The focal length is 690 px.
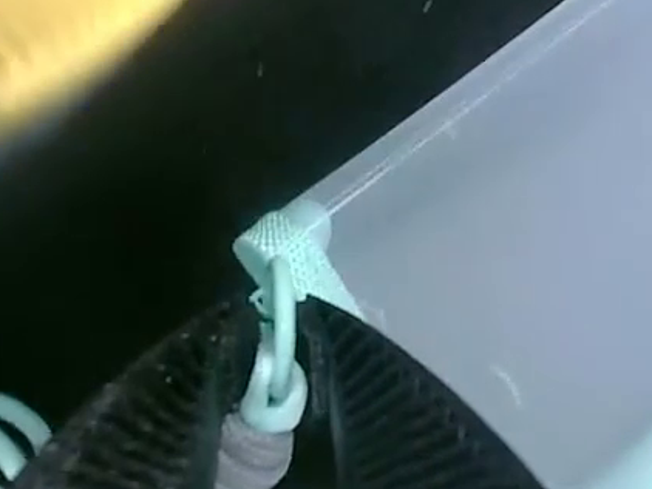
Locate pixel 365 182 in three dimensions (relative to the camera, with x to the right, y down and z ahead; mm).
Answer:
(11, -17, 190)

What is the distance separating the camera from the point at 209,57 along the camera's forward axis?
0.185 m

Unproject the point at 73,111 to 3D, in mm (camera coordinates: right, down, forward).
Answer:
(-65, -34, 182)

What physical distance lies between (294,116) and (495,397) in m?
0.095

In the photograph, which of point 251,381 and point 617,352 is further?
point 617,352

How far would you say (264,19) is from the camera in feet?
0.609

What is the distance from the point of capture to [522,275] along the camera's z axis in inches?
7.60

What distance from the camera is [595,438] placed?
19.6cm

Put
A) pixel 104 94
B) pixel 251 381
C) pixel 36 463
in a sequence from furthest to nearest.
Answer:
1. pixel 104 94
2. pixel 251 381
3. pixel 36 463

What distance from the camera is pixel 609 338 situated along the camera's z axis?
19.6cm

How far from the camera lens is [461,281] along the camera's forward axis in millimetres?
190

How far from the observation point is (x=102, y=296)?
0.609 feet

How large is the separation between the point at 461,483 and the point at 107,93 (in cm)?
13.8

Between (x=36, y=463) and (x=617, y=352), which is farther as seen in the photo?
(x=617, y=352)

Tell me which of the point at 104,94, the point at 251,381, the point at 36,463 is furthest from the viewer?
the point at 104,94

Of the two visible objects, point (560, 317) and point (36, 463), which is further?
point (560, 317)

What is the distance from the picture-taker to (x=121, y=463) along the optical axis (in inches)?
3.65

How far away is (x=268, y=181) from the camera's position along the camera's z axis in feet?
0.616

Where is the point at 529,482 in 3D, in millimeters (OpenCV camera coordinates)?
(26, 30, 88)

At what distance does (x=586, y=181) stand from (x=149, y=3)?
142 millimetres

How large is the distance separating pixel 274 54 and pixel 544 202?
0.279 ft

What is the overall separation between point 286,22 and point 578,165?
0.090m

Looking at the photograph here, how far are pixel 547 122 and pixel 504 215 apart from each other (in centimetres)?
2.8
